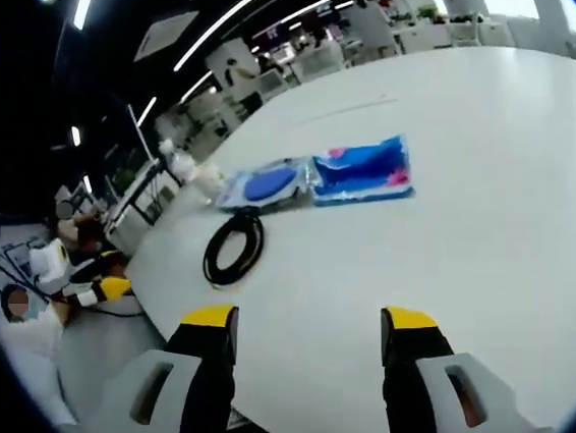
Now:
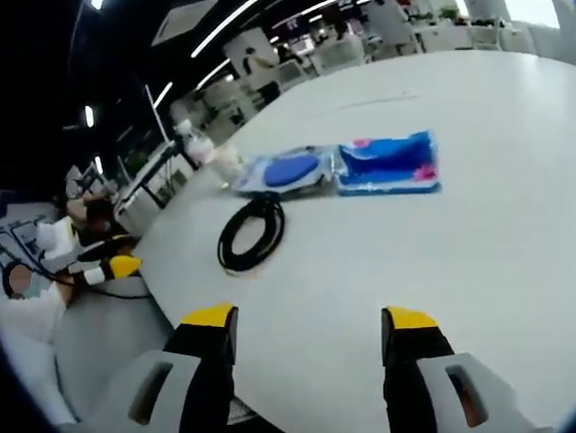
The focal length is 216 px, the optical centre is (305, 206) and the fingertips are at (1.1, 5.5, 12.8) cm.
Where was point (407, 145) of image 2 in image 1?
[379, 151]
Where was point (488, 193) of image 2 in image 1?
[465, 192]
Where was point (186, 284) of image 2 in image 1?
[177, 300]
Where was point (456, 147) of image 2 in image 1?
[430, 148]
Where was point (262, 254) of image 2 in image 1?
[243, 267]
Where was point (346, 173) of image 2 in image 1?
[321, 184]
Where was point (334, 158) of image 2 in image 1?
[308, 169]
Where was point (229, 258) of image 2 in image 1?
[214, 273]
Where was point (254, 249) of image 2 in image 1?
[237, 263]
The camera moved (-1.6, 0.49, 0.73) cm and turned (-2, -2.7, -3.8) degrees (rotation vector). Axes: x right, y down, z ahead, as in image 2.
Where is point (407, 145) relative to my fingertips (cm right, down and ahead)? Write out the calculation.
In image 1: (379, 151)
Lens distortion: too large to triangulate
Depth ≈ 22.6 cm
Right of the camera ≈ 12.1 cm
Down from the camera ≈ -7.2 cm
Offset = (right, down, depth) − fingertips = (12.1, -7.2, 22.6) − (1.1, 5.5, 12.8) = (11.0, -12.7, 9.8) cm
Between the fingers? no
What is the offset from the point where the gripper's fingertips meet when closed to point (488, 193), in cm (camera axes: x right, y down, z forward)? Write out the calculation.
In image 1: (465, 192)
Lens distortion: too large to triangulate
Depth ≈ 16.1 cm
Right of the camera ≈ 18.9 cm
Down from the camera ≈ -1.4 cm
Offset = (right, down, depth) − fingertips = (18.9, -1.4, 16.1) − (1.1, 5.5, 12.8) = (17.8, -6.9, 3.3) cm
Between the fingers? no
